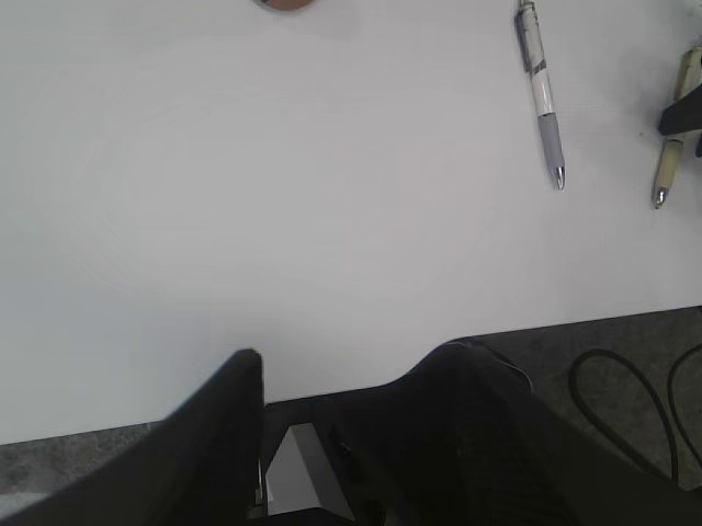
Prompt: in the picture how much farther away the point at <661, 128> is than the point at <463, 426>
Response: 305 millimetres.

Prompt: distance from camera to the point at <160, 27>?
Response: 341 millimetres.

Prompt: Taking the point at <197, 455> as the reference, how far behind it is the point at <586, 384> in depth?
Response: 1172 millimetres.

